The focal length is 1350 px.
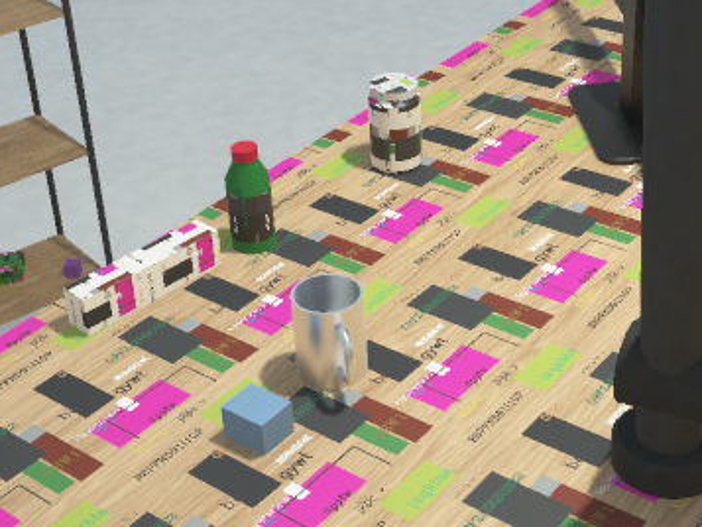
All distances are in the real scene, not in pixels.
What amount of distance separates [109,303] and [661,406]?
0.591 meters

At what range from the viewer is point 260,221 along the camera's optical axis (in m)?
1.514

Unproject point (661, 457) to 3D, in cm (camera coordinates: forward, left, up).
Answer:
(115.8, -26.2, -16.3)

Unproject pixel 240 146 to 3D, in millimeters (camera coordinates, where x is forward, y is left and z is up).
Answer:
(1489, 122, 130)

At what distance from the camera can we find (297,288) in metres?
1.313

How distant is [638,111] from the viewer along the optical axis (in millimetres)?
1714

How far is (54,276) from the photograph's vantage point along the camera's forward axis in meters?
2.623

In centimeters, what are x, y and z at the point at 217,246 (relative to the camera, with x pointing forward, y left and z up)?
(150.4, 15.0, 1.9)

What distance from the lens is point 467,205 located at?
160.1cm

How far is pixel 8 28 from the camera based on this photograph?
7.443 feet

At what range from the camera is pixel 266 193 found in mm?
1505

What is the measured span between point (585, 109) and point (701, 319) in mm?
737

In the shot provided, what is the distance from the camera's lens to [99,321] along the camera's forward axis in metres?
1.416

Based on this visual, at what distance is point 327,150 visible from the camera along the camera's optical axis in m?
1.740
